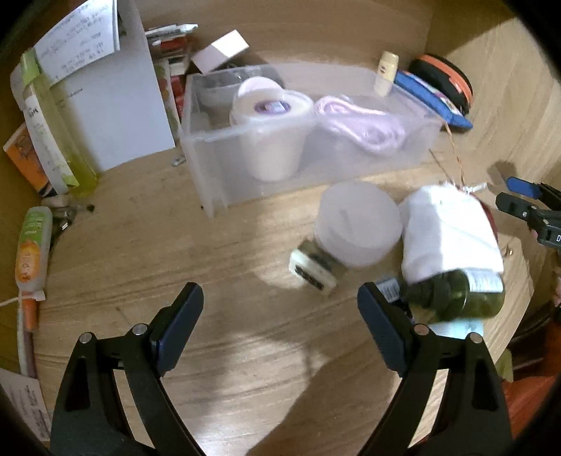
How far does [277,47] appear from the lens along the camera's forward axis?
26.9 centimetres

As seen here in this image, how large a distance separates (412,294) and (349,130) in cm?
12.6

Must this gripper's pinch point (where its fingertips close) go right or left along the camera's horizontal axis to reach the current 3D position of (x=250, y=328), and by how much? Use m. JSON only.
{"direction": "left", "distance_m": 0.019}

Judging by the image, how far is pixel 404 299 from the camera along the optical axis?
128 millimetres

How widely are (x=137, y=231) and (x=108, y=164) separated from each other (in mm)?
140

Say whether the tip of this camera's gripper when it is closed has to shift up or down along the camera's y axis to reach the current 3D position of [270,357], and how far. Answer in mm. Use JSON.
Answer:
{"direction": "down", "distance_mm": 46}

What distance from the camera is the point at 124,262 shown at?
147mm

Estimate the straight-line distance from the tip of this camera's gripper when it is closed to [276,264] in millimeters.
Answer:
24

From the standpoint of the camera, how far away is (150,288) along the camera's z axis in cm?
13.7

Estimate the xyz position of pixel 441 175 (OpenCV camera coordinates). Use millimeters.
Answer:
(214, -69, 221)

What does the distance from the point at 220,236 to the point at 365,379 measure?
14.9cm

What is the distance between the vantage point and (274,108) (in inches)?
5.92

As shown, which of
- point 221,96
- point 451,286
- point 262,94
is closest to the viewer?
point 451,286

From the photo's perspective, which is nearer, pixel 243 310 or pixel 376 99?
pixel 243 310

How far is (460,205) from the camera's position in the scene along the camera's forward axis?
0.443 feet

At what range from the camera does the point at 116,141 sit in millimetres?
192

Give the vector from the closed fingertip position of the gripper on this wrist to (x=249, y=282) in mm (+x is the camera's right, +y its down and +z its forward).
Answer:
(-21, 4, 14)

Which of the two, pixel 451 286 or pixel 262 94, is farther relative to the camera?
pixel 262 94

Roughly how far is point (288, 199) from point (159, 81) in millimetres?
205

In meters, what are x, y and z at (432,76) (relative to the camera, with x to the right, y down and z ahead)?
(0.303, -0.299, 0.267)

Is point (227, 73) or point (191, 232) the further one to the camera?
point (227, 73)

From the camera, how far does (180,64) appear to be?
17.4cm

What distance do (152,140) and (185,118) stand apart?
5.14 inches

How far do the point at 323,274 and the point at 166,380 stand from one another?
128 mm

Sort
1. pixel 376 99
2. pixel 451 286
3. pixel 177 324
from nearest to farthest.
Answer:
pixel 177 324 < pixel 451 286 < pixel 376 99

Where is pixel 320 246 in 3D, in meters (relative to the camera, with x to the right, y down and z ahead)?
(0.028, 0.013, 0.149)

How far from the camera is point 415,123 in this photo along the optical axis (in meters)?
0.15
